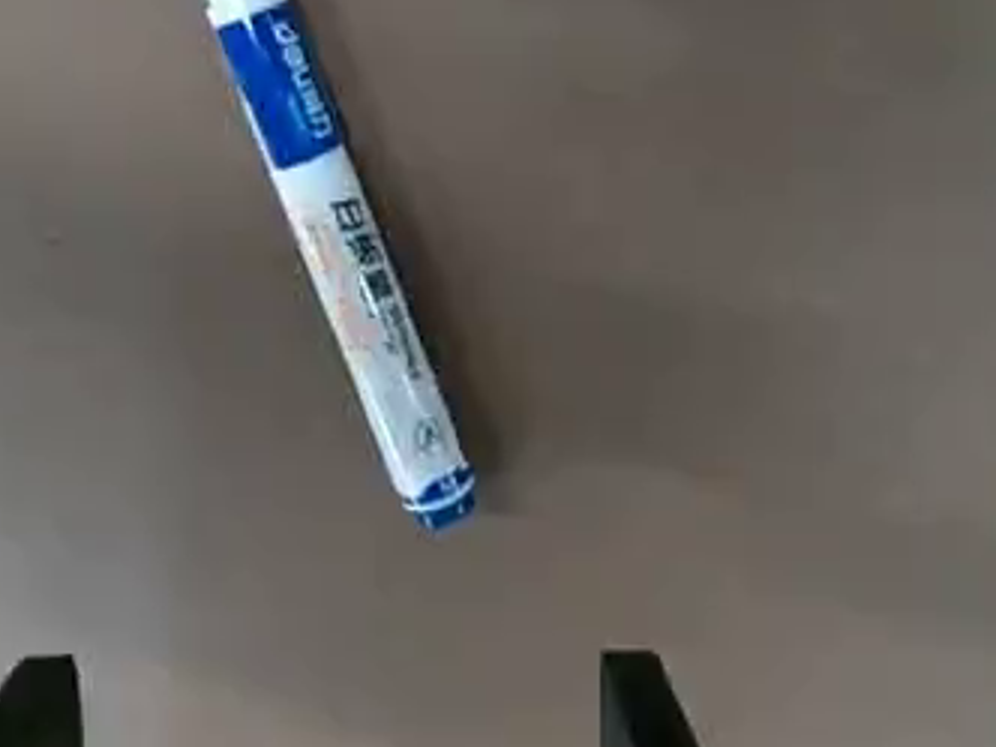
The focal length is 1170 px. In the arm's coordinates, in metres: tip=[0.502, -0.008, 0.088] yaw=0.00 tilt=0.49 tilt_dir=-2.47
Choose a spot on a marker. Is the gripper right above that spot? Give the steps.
Marker: pixel (331, 226)
Where the gripper would land: (535, 388)
Gap right in the image: about -0.034 m
Gap up in the image: about 0.036 m
Image right, in the arm's axes = (cos(yaw), sin(yaw)) = (cos(0.00), sin(0.00)) = (1.000, 0.000)
Image up, in the arm's axes = (-sin(yaw), cos(yaw)) = (0.000, 1.000)
Move = gap right * image right + gap up * image up = -0.034 * (1.000, 0.000) + 0.036 * (0.000, 1.000) = (-0.034, 0.036) m
Goal = tip + move = (0.502, -0.008) + (-0.034, 0.036) = (0.468, 0.028) m
Distance to move = sqrt((-0.034)^2 + 0.036^2) = 0.050 m
Lined up (within 0.02 m)? 0.050 >= 0.02, so no
